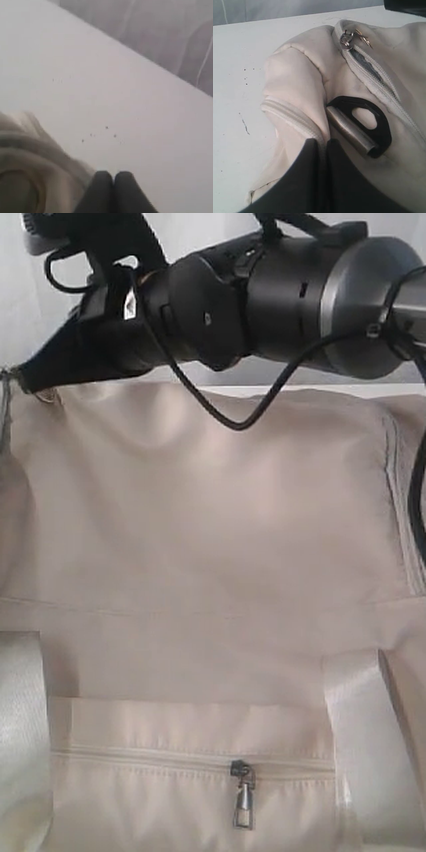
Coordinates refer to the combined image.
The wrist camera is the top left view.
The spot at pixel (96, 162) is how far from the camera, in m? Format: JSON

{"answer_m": 0.374}

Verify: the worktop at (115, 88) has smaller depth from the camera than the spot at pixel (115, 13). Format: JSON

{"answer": true}

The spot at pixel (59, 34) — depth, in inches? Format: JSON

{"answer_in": 20.6}

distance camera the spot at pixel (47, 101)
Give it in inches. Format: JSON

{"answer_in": 16.9}

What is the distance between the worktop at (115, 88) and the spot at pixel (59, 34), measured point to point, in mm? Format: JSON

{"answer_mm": 138}

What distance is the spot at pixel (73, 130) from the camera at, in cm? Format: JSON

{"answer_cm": 40.2}

